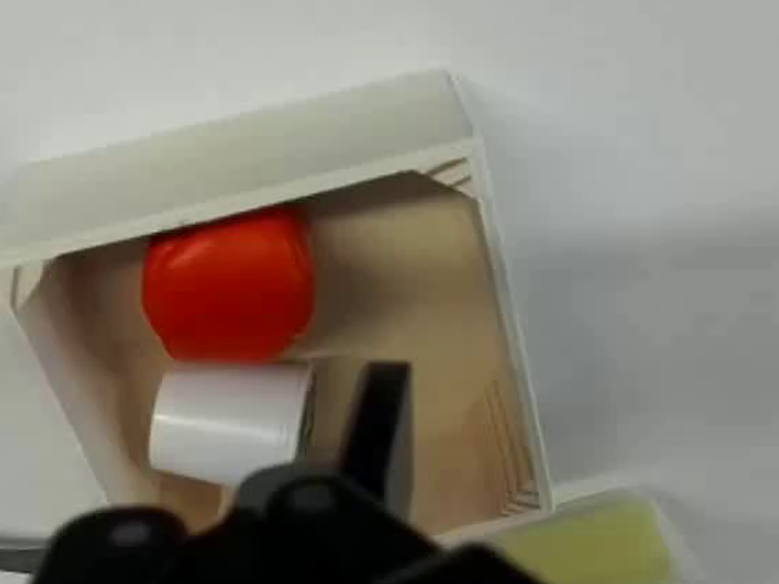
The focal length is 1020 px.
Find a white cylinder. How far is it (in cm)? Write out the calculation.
Pixel: (228, 414)
Endpoints: (151, 423), (305, 423)
Apparent size = 305 - 151 = 154 px
True size: about 4.7 cm
Distance from the camera = focal length * true size / apparent size = 1020 * 4.7 / 154 = 31.1 cm
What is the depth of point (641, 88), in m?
0.323
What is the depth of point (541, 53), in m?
0.312
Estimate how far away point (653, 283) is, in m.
0.358
